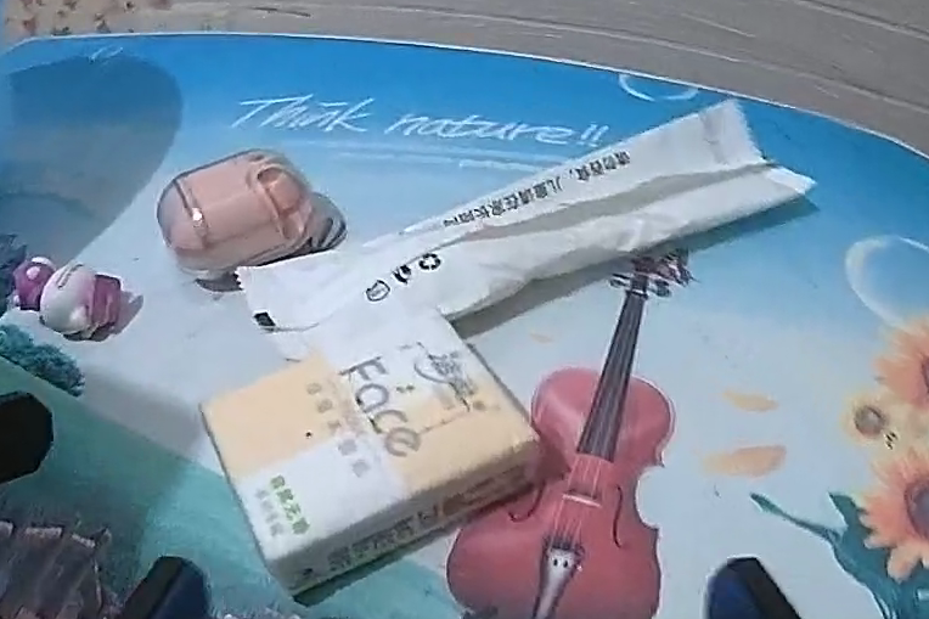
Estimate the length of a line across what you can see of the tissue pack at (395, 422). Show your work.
Physical span ≈ 6.2 cm
Edge pixels: (240, 503), (493, 372)
Span in the image = √((493 - 240)² + (503 - 372)²) = 285 px
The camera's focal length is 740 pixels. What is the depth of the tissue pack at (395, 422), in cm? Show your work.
Distance from the camera = focal length × physical span / span in the image = 740 × 6.2 / 285 = 16.1 cm
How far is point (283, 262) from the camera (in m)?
0.220
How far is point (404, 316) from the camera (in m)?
0.192
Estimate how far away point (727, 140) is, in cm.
24.5
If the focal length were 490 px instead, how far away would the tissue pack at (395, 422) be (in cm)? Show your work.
Distance from the camera = focal length × physical span / span in the image = 490 × 6.2 / 285 = 10.7 cm
